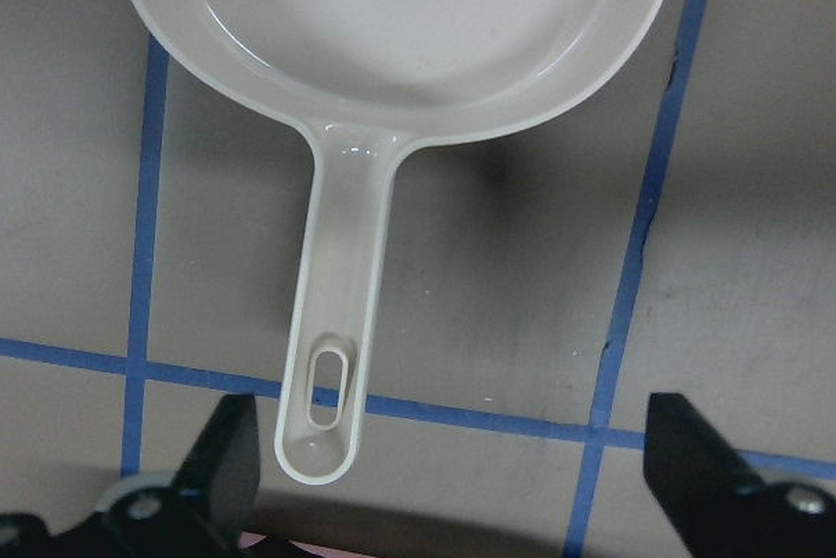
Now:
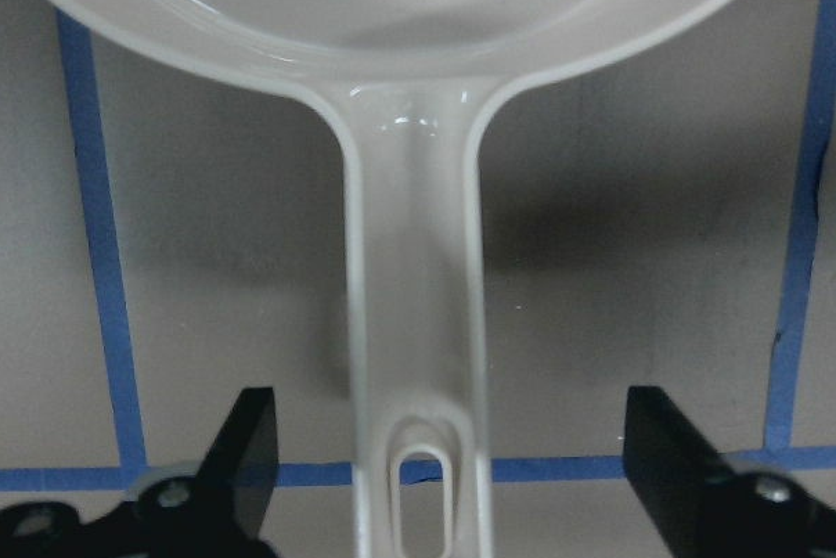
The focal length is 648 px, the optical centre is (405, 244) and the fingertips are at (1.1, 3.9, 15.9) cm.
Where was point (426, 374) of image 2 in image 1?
[346, 307]
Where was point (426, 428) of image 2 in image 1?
[338, 341]
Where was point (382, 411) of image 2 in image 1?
[311, 326]
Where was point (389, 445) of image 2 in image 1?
[312, 345]
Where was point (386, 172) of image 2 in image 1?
[339, 180]
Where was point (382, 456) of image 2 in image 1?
[307, 351]
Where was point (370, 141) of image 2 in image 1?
[332, 160]
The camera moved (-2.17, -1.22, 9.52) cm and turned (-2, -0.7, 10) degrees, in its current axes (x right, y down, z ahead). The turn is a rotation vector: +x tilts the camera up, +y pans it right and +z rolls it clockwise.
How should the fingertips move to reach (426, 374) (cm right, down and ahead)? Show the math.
Match in image 1: (346, 307)
Lens distortion: small
With the camera's turn undone = (346, 307) rotated by (2, 0.7, -10) degrees = (364, 293)
Parallax in y = 293 - 374 = -81 px
Pixels from centre = 293 - 244 = 49 px
Depth = (focal length * move down - pixels from centre * move ahead) / parallax = (648 * (-1.22) - 49 * 9.52) / (-81) = (-790.56 - 466.48) / (-81) = -1257.04 / (-81) = 15.5 cm
Right of the camera = (x - centre x) * depth / focal length = (426 - 405) * 15.5 / 648 = 0.5 cm
Down from the camera = (y - centre y) * depth / focal length = (374 - 244) * 15.5 / 648 = 3.1 cm
From the fingertips = (right, down, depth) - fingertips = (0.5, 3.1, 15.5) - (1.1, 3.9, 15.9) = (-0.6, -0.8, -0.4) cm
Between the fingers? yes
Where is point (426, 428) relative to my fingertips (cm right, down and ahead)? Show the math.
Match in image 1: (338, 341)
Lens distortion: small
With the camera's turn undone = (338, 341) rotated by (2, 0.7, -10) degrees = (362, 327)
Parallax in y = 327 - 428 = -101 px
Pixels from centre = 327 - 244 = 83 px
Depth = (focal length * move down - pixels from centre * move ahead) / parallax = (648 * (-1.22) - 83 * 9.52) / (-101) = (-790.56 - 790.16) / (-101) = -1580.72 / (-101) = 15.7 cm
Right of the camera = (x - centre x) * depth / focal length = (426 - 405) * 15.7 / 648 = 0.5 cm
Down from the camera = (y - centre y) * depth / focal length = (428 - 244) * 15.7 / 648 = 4.5 cm
From the fingertips = (right, down, depth) - fingertips = (0.5, 4.5, 15.7) - (1.1, 3.9, 15.9) = (-0.6, 0.6, -0.2) cm
Between the fingers? yes
